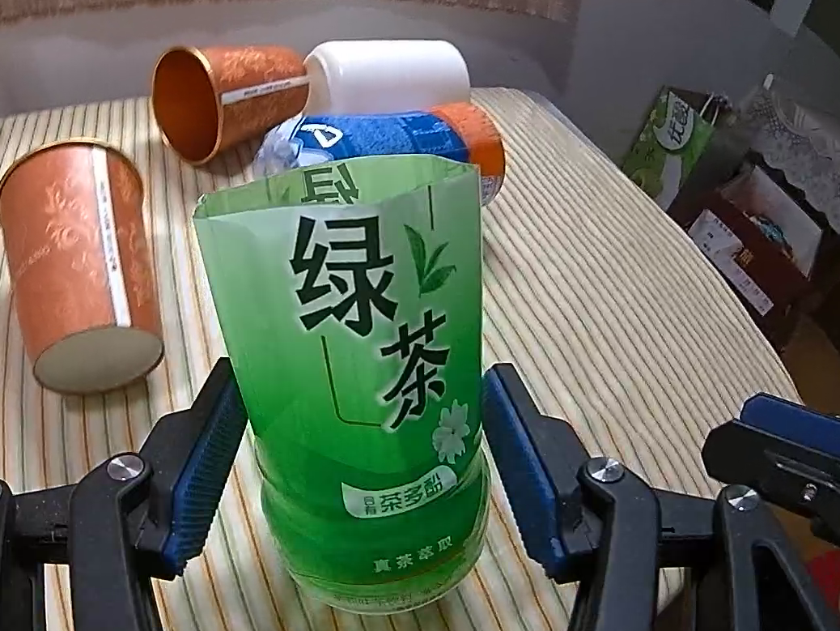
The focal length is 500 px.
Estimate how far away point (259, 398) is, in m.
0.10
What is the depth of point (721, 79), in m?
0.71
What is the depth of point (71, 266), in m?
0.15
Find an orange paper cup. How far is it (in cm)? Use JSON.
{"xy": [69, 202], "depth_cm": 16.4}
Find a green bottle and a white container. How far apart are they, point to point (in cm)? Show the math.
Green bottle: at (343, 271), depth ≈ 8.3 cm
White container: at (352, 74), depth ≈ 28.6 cm
Gap in the image plane ≈ 10.6 cm
Depth gap = 28.6 - 8.3 = 20.3 cm
Straight-line distance = √(gap in the image plane² + depth gap²) = √(10.6² + 20.3²) = 22.9 cm
